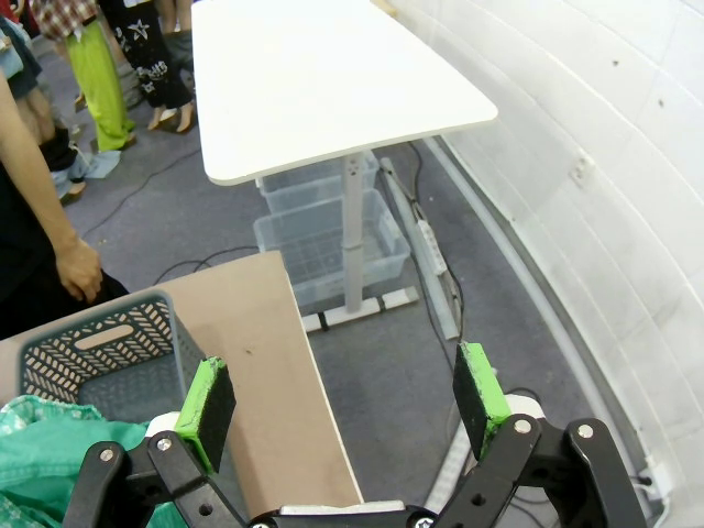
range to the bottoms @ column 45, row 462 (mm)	219
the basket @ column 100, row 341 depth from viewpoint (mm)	403
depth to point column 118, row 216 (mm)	1834
